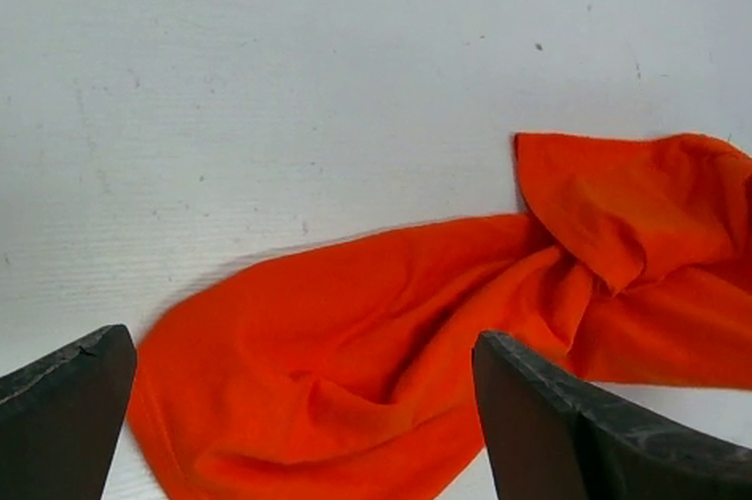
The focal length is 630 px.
Distance from the fingertips to the orange cloth at column 305, row 406: 19.9 cm.
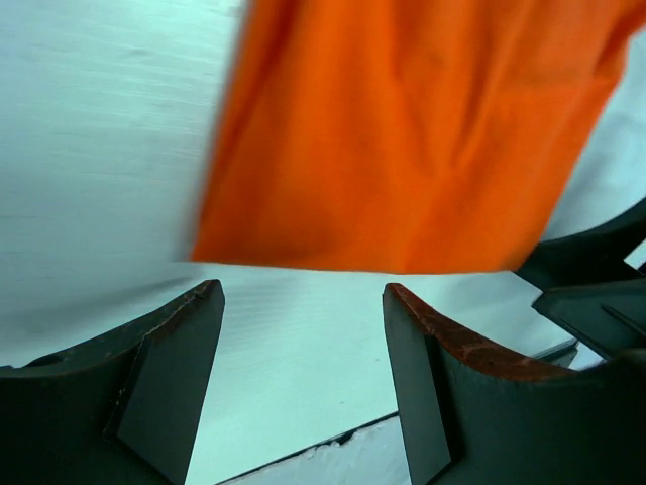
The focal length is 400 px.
Distance from the fingertips to the orange fabric at column 400, row 135: 7.7 cm.
